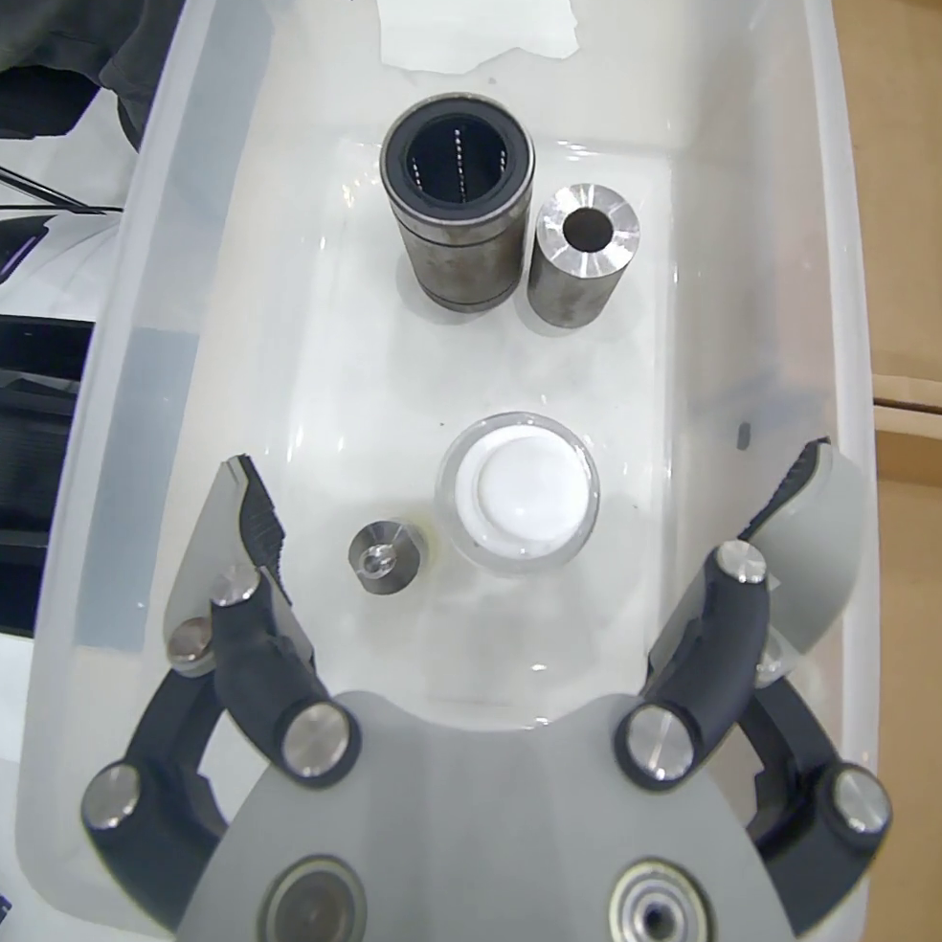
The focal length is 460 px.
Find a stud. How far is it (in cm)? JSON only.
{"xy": [380, 556], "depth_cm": 15.3}
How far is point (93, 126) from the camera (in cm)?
82.0
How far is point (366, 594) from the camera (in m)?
0.196
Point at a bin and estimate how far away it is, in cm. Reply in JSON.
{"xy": [835, 254], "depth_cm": 11.8}
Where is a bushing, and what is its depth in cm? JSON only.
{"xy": [582, 266], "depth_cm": 16.5}
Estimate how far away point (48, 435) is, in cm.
47.8
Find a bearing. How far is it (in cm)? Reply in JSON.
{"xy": [459, 212], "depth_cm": 14.7}
